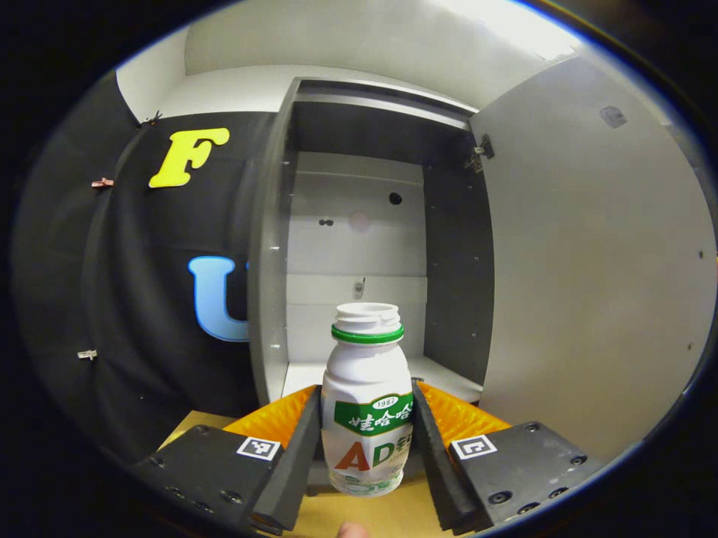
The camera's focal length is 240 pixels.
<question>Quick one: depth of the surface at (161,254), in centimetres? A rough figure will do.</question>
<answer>51 cm</answer>
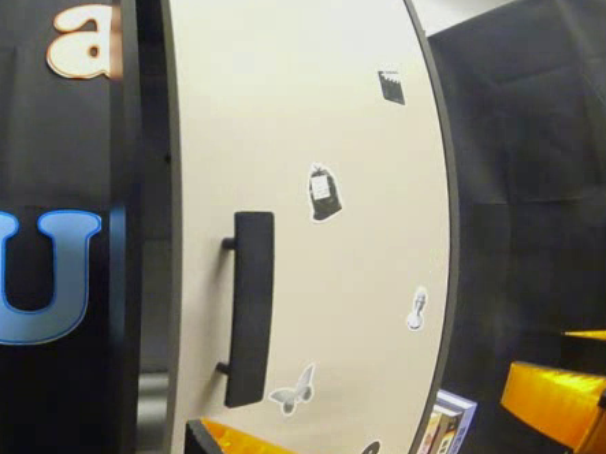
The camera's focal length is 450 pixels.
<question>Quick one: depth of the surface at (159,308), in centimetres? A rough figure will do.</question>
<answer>38 cm</answer>
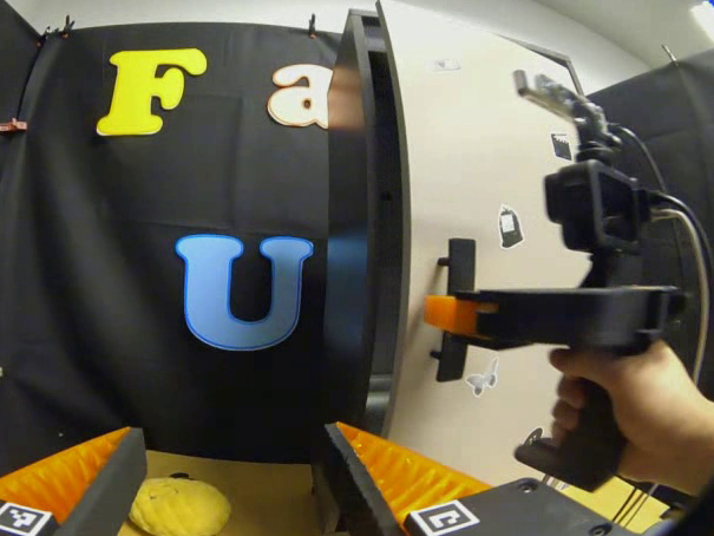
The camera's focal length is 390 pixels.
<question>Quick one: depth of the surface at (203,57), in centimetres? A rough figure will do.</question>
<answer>84 cm</answer>
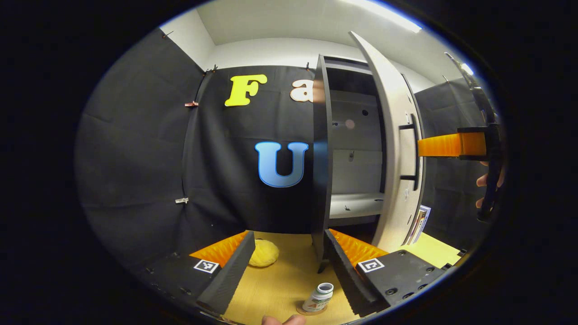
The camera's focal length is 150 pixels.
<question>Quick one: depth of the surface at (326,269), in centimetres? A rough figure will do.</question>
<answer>40 cm</answer>
